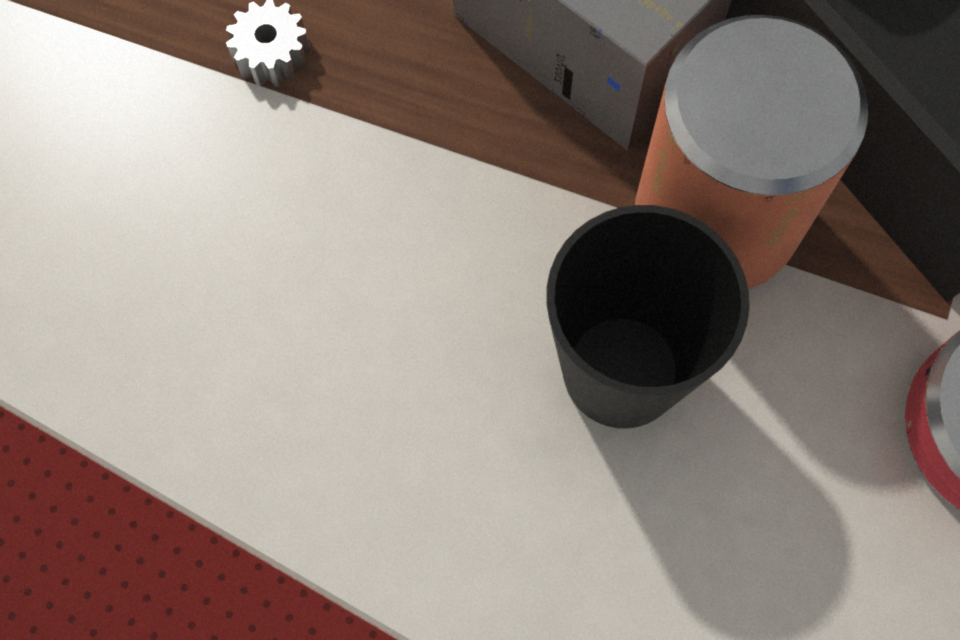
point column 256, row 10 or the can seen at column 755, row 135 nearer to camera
the can seen at column 755, row 135

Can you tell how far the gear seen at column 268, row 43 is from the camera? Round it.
55 centimeters

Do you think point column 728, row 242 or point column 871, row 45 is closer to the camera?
point column 728, row 242

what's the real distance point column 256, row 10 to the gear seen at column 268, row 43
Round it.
2 centimeters

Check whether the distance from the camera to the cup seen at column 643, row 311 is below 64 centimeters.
yes

